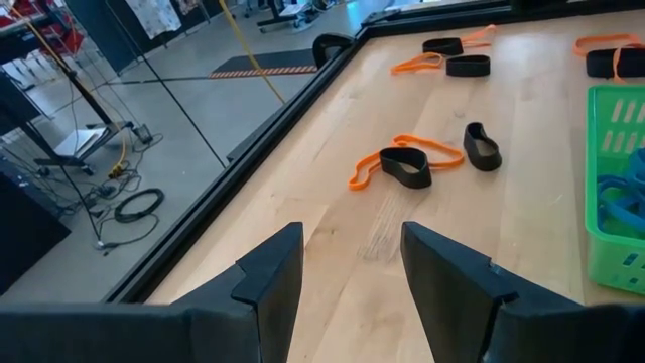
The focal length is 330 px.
1. Please report the distance between the fingertips and the green basket at 615,101. Report lengths in inches. Answer in JSON.
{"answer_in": 9.9}
2. Along the gripper's pointing direction, how far is the fingertip plane from the black frame rail at 223,191? Report lengths in inches. Answer in JSON.
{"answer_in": 8.9}
3. Is the black frame rail at 223,191 rightward of where the gripper currently is? Answer in JSON.
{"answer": false}
